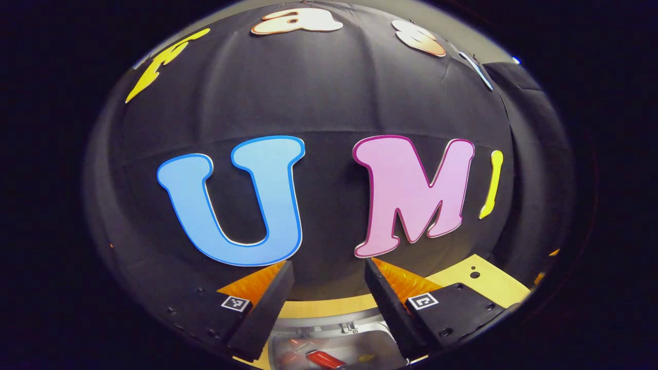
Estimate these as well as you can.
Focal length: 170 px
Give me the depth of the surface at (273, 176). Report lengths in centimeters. 27.7cm
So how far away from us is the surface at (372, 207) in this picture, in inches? 13.2in
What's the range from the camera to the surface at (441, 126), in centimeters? 30.5cm
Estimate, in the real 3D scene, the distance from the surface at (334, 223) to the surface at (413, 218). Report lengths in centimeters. 19.8cm
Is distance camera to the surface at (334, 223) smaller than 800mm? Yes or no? yes
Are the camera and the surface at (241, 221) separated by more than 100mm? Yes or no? yes
